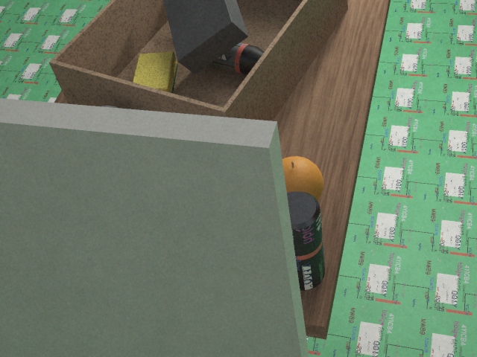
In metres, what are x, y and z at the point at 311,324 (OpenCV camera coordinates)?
(0.085, 0.171, 0.771)

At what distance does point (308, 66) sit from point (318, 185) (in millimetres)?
289

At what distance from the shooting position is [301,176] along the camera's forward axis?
0.832 metres

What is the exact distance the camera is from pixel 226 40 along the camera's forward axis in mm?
998

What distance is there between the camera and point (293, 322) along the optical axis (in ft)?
1.635

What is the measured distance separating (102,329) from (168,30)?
69.7 centimetres

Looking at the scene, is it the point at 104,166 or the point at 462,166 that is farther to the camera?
the point at 462,166

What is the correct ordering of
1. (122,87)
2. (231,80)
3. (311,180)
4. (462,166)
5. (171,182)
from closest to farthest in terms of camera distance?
(171,182) < (311,180) < (122,87) < (231,80) < (462,166)

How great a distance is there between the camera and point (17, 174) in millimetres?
436

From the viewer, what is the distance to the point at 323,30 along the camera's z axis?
106.9cm

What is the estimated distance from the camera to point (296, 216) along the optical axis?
2.320 feet

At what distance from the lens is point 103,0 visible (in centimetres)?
256.8

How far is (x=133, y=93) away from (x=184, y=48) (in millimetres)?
138

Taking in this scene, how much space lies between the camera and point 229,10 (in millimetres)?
989

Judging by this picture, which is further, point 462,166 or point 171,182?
point 462,166

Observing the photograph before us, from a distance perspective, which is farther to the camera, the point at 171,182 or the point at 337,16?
the point at 337,16

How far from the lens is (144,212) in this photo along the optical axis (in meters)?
0.432

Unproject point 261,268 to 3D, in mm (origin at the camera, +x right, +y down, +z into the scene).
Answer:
(16, 61, 449)

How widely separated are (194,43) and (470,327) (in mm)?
942

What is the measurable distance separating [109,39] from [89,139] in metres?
0.721

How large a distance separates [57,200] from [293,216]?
0.318 m

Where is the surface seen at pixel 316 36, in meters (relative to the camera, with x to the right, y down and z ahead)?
(0.124, -0.226, 1.052)

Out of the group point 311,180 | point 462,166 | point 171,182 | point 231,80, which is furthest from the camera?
point 462,166
